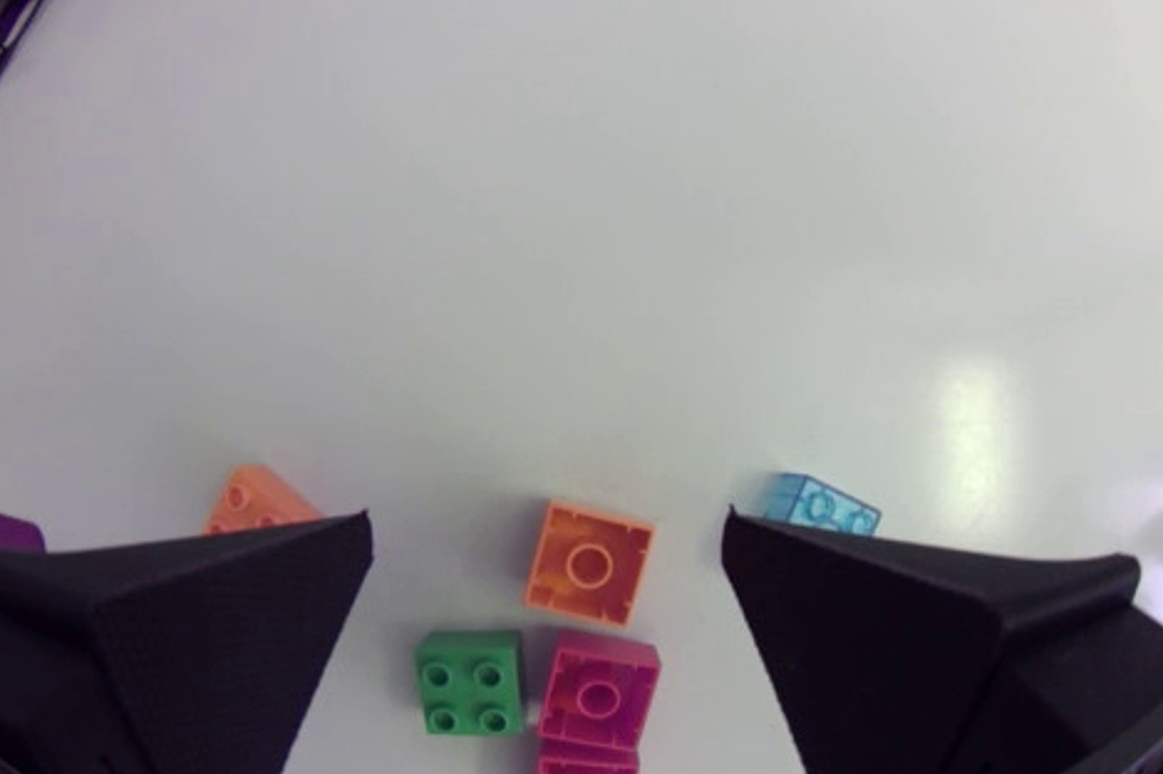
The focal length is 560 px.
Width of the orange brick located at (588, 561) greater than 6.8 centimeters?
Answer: No
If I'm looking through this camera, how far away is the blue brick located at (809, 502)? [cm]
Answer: 15.2 centimeters
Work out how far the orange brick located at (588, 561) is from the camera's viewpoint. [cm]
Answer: 16.2 centimeters
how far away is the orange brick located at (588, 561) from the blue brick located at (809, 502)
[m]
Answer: 0.069 meters
